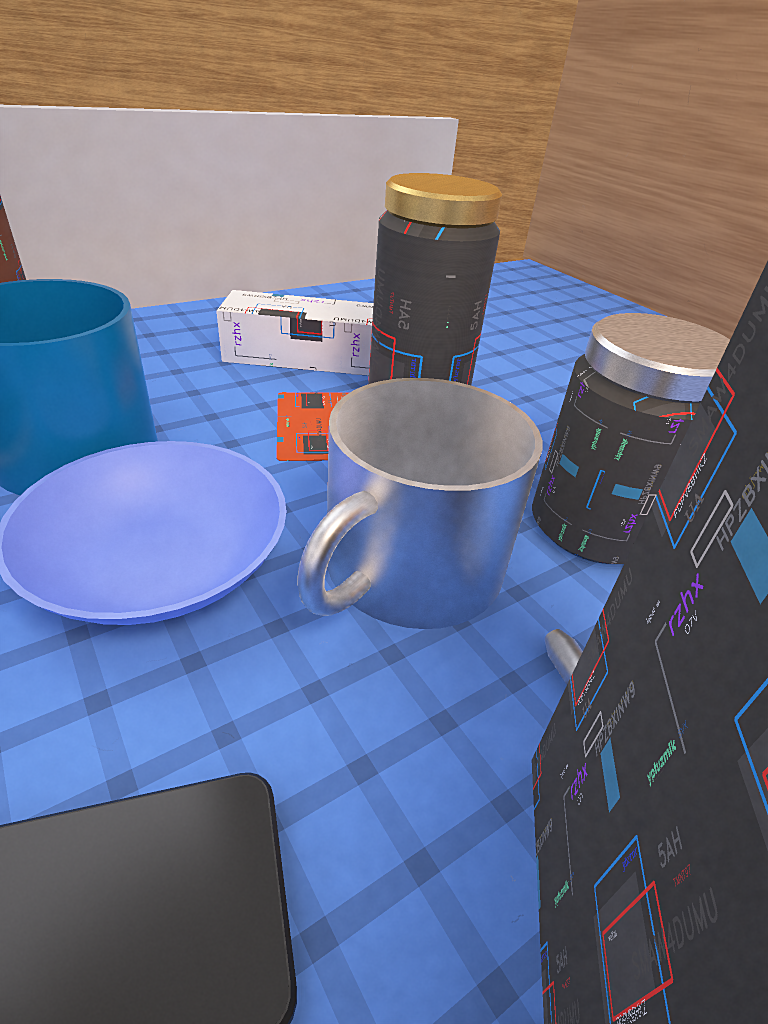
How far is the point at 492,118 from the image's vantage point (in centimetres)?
228.1

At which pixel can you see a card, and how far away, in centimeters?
[304,425], 38.0 centimeters

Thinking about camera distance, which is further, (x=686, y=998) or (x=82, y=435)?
(x=82, y=435)

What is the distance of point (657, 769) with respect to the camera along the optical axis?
0.11 metres

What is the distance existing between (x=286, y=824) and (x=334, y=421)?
14.9cm

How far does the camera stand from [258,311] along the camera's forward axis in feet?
1.38

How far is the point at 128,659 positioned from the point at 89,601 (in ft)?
0.11

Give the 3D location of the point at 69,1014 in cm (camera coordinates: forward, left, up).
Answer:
(14.3, 7.8, -12.5)

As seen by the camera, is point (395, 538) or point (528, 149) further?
point (528, 149)

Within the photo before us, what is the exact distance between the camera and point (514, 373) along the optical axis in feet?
1.54

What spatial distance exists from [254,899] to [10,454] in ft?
0.78

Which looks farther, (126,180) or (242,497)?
(126,180)

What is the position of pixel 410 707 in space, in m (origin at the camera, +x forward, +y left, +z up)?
(0.225, -0.010, -0.076)

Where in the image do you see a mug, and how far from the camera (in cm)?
(413,525), 21.9 cm

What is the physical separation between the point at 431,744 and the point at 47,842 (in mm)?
126

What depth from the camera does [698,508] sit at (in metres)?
0.11

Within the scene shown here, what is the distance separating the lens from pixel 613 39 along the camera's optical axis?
570mm

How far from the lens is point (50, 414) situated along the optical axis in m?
0.28

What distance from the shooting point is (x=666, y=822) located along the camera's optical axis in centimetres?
10.6
